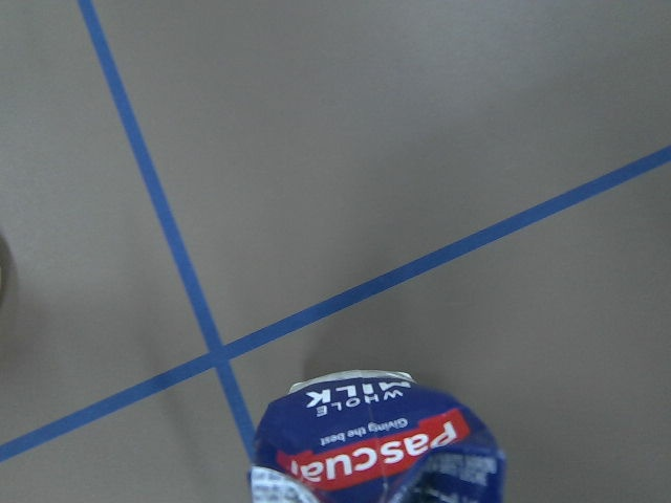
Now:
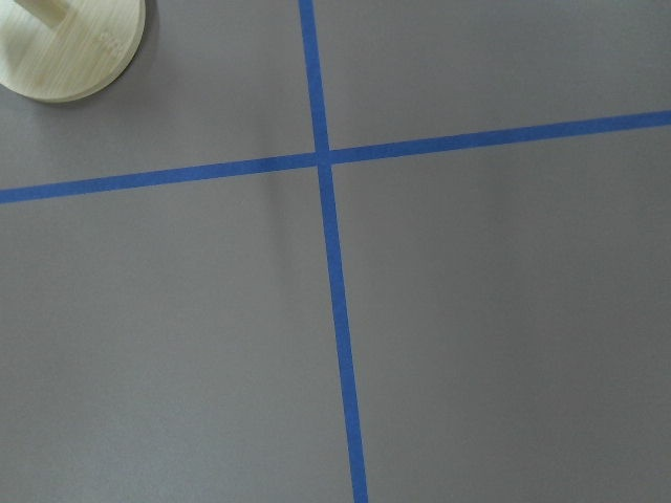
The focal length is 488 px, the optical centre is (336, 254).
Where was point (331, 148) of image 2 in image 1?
[224, 343]
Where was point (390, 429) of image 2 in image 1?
out of view
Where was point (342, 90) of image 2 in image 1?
[219, 281]
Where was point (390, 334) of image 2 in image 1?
out of view
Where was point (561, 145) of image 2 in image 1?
[450, 270]
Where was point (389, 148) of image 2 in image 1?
[283, 325]
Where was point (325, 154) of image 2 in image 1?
[220, 352]
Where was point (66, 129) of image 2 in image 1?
out of view
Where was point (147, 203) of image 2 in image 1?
[41, 466]
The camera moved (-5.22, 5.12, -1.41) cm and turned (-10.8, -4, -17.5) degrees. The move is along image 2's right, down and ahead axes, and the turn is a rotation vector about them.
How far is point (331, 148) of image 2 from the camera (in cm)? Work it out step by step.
Same point in image 1: (224, 343)
Lens distortion: small
Corrected for the turn = (224, 343) rotated by (10.8, 4, 17.5) degrees = (253, 219)
Shift in x = 253 − 331 = -78 px
Pixels from centre = 253 − 336 = -83 px
Depth = (focal length × move right − pixels from centre × move ahead) ÷ shift = (488 × (-5.22) − (-83) × (-1.41)) ÷ (-78) = (-2547.36 − 117.03) ÷ (-78) = -2664.39 ÷ (-78) = 34.2 cm
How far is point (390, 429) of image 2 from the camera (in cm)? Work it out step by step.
Same point in image 1: out of view, so can't triangulate
Depth by eye ≈ 33.8 cm
